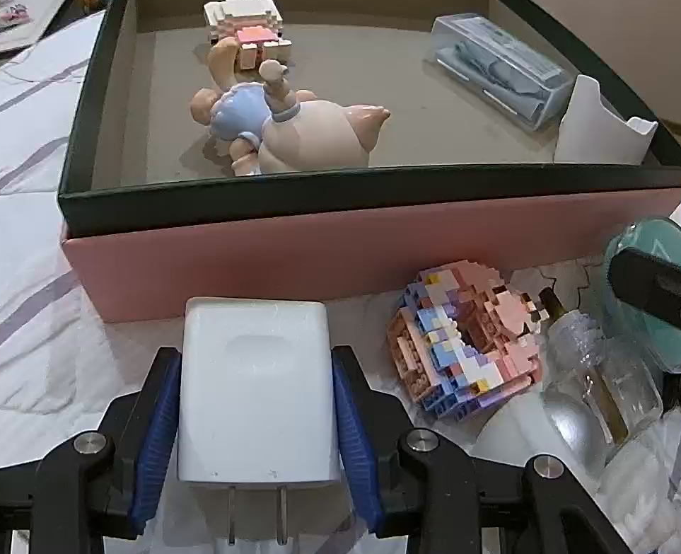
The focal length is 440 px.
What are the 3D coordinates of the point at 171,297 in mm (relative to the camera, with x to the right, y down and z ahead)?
(-51, 7, 125)

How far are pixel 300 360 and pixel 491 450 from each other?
0.194ft

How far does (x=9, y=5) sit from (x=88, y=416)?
127.4cm

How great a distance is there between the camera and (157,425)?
81mm

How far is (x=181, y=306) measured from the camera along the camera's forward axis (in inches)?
5.15

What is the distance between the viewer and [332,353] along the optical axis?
0.378 ft

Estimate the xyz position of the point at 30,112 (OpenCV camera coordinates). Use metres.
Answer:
(-0.159, -0.087, 0.174)

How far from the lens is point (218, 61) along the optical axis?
0.152m

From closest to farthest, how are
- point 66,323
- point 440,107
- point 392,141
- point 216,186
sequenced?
1. point 216,186
2. point 66,323
3. point 392,141
4. point 440,107

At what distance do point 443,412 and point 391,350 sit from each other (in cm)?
2.7

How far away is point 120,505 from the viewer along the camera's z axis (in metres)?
0.061

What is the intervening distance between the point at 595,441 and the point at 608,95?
212 mm

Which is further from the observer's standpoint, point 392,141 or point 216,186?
point 392,141

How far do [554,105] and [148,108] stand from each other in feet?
0.757

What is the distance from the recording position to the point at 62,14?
0.798m

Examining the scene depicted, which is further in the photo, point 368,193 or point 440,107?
point 440,107

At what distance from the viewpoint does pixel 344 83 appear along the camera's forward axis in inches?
8.90

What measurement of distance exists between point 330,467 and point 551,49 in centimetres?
29.1

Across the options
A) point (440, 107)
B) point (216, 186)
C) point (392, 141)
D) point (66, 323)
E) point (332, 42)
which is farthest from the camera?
point (332, 42)

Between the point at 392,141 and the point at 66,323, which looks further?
the point at 392,141

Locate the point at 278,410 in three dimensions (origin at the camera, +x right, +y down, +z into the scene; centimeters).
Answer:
(-1.4, 3.2, 10.0)

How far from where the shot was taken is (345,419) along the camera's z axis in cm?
9.8

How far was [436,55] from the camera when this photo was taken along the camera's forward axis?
25.1 centimetres
